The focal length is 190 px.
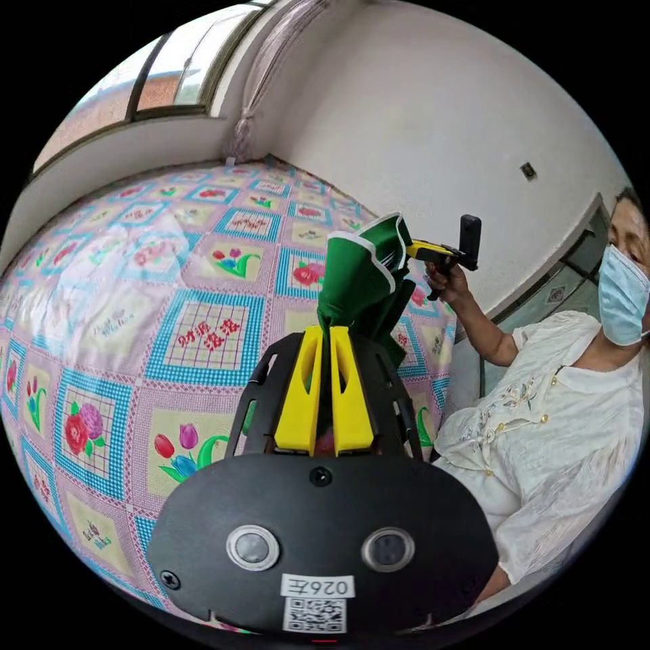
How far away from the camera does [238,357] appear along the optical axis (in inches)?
19.15

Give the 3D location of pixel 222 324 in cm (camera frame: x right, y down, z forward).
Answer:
(-31.3, -1.6, 51.5)

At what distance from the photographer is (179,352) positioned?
0.420 m

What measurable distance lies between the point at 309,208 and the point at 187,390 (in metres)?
1.214

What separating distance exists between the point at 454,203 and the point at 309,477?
63.85 inches

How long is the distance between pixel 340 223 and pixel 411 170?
719 millimetres

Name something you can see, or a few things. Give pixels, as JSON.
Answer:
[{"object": "bed", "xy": [135, 285]}, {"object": "green t-shirt", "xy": [366, 277]}, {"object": "white blouse", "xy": [562, 441]}, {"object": "white wall", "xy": [441, 122]}]

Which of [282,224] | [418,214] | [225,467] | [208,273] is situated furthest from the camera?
[418,214]

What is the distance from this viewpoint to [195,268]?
0.567 m

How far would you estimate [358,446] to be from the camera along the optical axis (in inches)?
2.44

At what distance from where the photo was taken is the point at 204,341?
1.527ft

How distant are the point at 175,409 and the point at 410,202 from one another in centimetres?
175.4

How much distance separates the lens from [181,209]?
0.691 meters

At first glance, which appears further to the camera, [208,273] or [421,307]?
[421,307]

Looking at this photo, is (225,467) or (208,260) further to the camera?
(208,260)

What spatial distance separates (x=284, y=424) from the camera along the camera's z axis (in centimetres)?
6.7

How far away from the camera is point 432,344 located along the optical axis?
84.6 cm

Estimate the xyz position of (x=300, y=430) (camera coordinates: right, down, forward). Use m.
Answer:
(-0.010, 0.038, 0.066)
